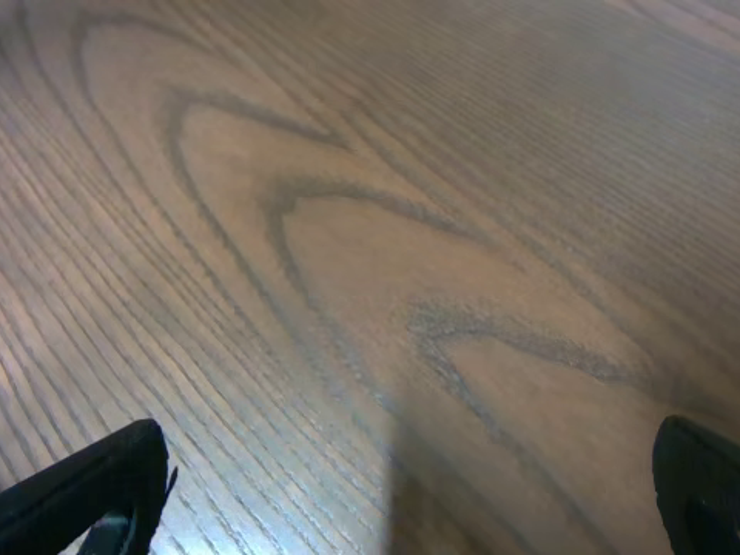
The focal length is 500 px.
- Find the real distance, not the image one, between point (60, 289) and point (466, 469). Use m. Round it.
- Approximately 0.19 metres.
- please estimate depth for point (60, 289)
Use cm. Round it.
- Approximately 23 centimetres.
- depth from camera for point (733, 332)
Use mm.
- Approximately 181 millimetres.
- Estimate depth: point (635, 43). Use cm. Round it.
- Approximately 26 centimetres.
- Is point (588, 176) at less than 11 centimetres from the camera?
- No.
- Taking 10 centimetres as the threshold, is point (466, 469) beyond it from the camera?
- Yes.
